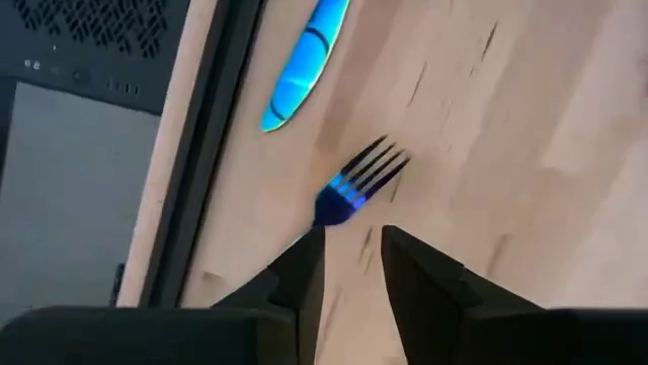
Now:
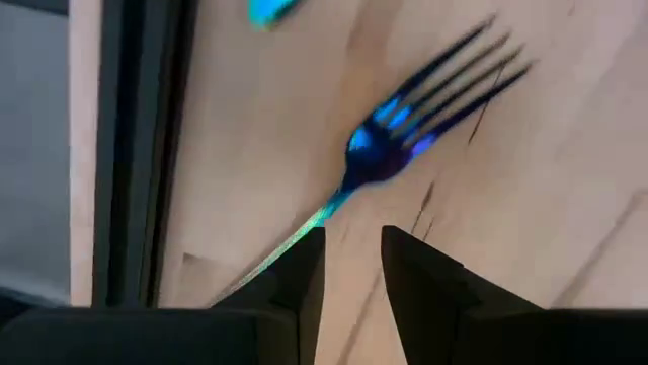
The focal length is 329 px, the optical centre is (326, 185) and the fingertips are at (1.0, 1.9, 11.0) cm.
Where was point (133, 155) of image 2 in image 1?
[187, 199]
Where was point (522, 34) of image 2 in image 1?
[404, 142]
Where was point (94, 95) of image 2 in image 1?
[170, 166]
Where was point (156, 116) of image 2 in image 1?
[203, 179]
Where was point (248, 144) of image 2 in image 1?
[254, 198]
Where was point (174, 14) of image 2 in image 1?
[219, 129]
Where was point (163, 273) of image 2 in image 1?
[187, 288]
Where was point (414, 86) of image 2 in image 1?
[353, 167]
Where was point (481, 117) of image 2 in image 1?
[396, 189]
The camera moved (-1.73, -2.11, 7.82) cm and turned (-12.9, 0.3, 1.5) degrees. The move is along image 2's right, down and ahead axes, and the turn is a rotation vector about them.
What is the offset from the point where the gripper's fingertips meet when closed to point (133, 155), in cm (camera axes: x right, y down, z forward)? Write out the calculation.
Same point in image 1: (187, 199)
Lens distortion: small
Corrected for the turn = (187, 199) rotated by (12.9, -0.3, -1.5) degrees = (182, 128)
Parallax in x = 182 - 133 = 49 px
Pixels from centre = 182 - 326 = -144 px
Depth = (focal length * move right - pixels from centre * move ahead) / parallax = (329 * (-1.73) - (-144) * 7.82) / 49 = (-569.17 - (-1126.08)) / 49 = 556.91 / 49 = 11.4 cm
Right of the camera = (x - centre x) * depth / focal length = (133 - 326) * 11.4 / 329 = -6.7 cm
Down from the camera = (y - centre y) * depth / focal length = (155 - 185) * 11.4 / 329 = -1.0 cm
Offset = (right, down, depth) - fingertips = (-6.7, -1.0, 11.4) - (1.0, 1.9, 11.0) = (-7.7, -2.9, 0.4) cm
Would closing now pinch that exact spot? no
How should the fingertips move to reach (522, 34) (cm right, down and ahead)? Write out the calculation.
Same point in image 1: (404, 142)
Lens distortion: small
Corrected for the turn = (404, 142) rotated by (12.9, -0.3, -1.5) degrees = (404, 61)
Parallax in x = 404 - 522 = -118 px
Pixels from centre = 404 - 326 = 78 px
Depth = (focal length * move right - pixels from centre * move ahead) / parallax = (329 * (-1.73) - 78 * 7.82) / (-118) = (-569.17 - 609.96) / (-118) = -1179.13 / (-118) = 10.0 cm
Right of the camera = (x - centre x) * depth / focal length = (522 - 326) * 10.0 / 329 = 6.0 cm
Down from the camera = (y - centre y) * depth / focal length = (34 - 185) * 10.0 / 329 = -4.6 cm
Offset = (right, down, depth) - fingertips = (6.0, -4.6, 10.0) - (1.0, 1.9, 11.0) = (5.0, -6.5, -1.0) cm
Would closing now pinch that exact spot? no
